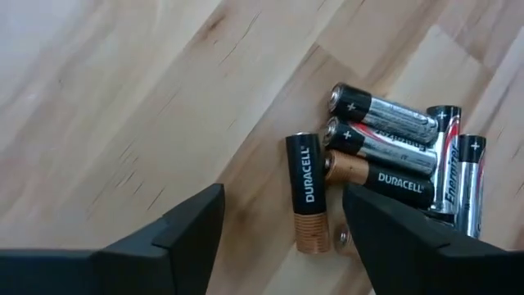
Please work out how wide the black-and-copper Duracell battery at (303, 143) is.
0.5 inches.

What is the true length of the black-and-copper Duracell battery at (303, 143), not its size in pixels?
1.9 inches.

